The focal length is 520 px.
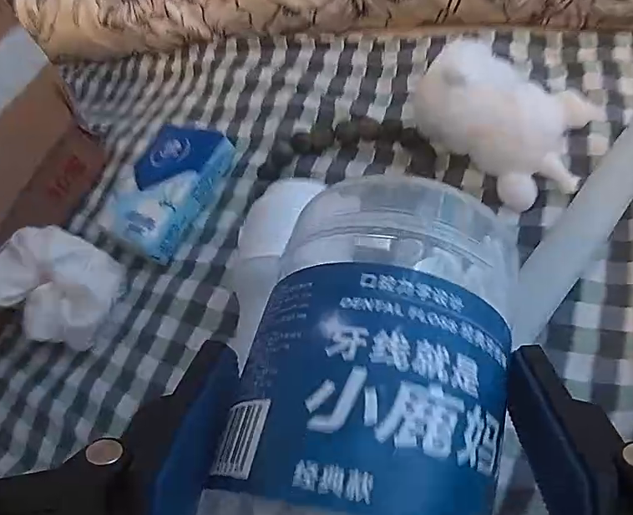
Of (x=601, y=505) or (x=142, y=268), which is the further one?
(x=142, y=268)

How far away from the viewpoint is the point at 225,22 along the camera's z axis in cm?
32.0

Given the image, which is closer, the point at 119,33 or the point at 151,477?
the point at 151,477

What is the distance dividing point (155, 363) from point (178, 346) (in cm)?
1.3

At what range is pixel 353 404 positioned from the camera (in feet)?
0.283

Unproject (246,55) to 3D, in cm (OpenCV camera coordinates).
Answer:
(-4.8, -13.1, 31.8)

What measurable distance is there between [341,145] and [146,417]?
0.192 m

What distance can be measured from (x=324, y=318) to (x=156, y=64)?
335 mm

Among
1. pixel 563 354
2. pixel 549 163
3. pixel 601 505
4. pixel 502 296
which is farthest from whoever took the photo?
pixel 549 163

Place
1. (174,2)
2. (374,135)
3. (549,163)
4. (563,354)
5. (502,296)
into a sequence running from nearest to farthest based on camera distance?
(502,296) < (563,354) < (549,163) < (374,135) < (174,2)

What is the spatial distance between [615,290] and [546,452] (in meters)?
0.105

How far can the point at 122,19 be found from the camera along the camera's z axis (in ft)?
1.152

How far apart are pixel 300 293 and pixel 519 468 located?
0.098 meters

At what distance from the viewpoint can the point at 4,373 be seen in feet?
0.786

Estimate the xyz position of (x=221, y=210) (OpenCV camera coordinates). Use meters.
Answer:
(-0.048, -0.023, 0.258)

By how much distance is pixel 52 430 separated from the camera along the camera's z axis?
0.214 meters

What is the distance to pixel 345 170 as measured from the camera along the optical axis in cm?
24.5

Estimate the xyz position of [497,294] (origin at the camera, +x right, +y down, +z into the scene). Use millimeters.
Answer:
(39, 8, 107)

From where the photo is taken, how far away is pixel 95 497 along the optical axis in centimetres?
7.1

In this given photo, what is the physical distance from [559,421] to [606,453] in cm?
1.2

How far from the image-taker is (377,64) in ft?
0.902

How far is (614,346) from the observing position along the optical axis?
15.4 centimetres
